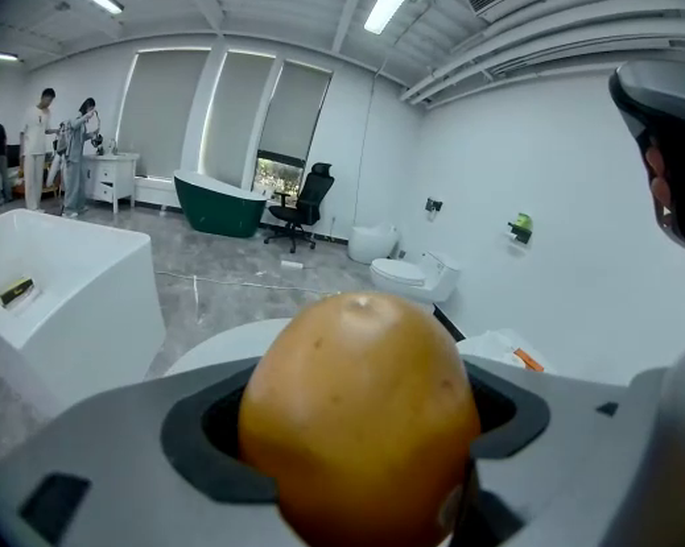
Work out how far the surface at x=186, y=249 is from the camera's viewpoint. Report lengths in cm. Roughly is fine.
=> Estimated at 177 cm.
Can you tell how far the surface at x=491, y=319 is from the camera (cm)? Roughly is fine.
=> 128 cm, roughly.
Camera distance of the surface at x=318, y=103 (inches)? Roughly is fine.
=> 90 in.
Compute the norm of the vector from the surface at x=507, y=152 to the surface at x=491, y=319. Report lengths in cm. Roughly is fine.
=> Estimated: 144 cm.
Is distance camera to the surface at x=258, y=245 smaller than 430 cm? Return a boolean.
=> true
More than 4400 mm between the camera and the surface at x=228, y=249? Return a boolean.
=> false
